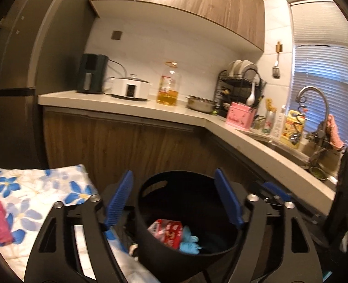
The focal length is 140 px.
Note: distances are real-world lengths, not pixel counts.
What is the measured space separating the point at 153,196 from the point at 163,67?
1105 mm

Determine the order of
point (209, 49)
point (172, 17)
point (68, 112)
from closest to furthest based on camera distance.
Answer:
point (68, 112)
point (172, 17)
point (209, 49)

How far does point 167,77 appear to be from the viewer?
941 millimetres

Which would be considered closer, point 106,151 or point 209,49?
point 106,151

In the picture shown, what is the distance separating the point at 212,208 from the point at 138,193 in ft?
0.690

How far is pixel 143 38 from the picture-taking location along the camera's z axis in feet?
3.138

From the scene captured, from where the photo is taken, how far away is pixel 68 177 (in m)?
0.295

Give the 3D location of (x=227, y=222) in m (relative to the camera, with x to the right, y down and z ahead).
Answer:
(0.129, 0.198, 0.280)

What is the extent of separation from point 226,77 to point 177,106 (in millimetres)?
552

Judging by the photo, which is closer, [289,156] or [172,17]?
[289,156]

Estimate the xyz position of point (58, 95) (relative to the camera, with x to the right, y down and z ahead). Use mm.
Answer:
(-661, -254, 558)

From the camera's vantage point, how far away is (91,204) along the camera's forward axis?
0.068 m

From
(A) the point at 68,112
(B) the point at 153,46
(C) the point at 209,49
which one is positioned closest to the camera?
(A) the point at 68,112

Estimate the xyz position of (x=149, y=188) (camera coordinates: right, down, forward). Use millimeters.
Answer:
(-57, 111, 313)

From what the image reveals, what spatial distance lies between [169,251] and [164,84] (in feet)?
3.252

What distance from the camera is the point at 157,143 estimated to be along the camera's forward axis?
75.0 centimetres

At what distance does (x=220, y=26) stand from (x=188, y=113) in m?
0.769

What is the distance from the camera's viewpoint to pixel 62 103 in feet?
1.720

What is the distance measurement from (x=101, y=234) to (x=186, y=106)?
50.75 inches

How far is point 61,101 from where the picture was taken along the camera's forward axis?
52.0cm

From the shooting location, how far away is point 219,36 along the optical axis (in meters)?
0.932

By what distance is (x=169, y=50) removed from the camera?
1.049 meters

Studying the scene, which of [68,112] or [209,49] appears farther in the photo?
[209,49]
